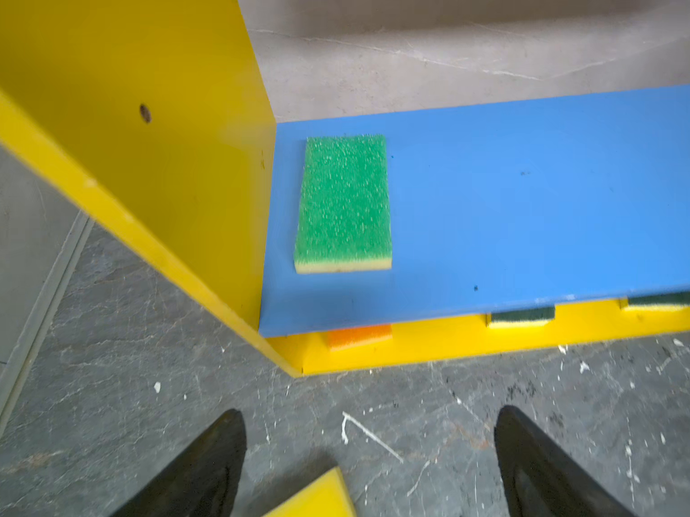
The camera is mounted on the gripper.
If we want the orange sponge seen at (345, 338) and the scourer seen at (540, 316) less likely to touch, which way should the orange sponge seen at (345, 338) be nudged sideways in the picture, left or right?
Left.
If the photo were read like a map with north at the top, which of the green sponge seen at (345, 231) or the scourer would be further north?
The green sponge.
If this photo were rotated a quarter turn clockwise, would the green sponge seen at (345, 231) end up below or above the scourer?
Above.
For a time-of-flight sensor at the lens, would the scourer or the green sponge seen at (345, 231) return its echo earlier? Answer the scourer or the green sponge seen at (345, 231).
The green sponge.
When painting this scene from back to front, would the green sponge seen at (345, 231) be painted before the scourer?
No.
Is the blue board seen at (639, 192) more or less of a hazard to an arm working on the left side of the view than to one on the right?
Less.
